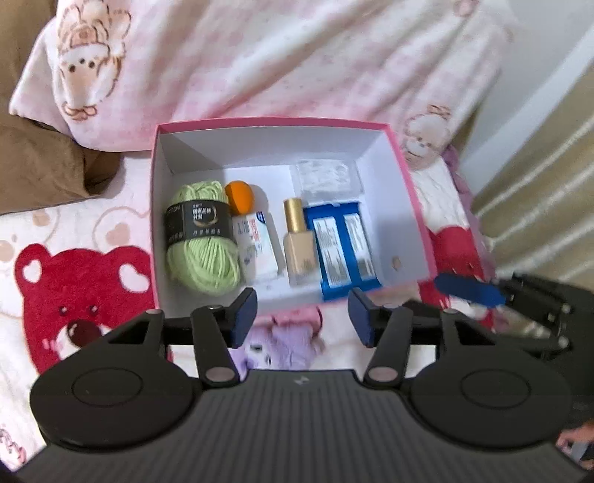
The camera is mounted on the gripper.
1. Assuming the axes x right, y down, z forward, what is the location of the gold-capped bottle in cm relative to the camera?
[-0.1, 1.8, 32.9]
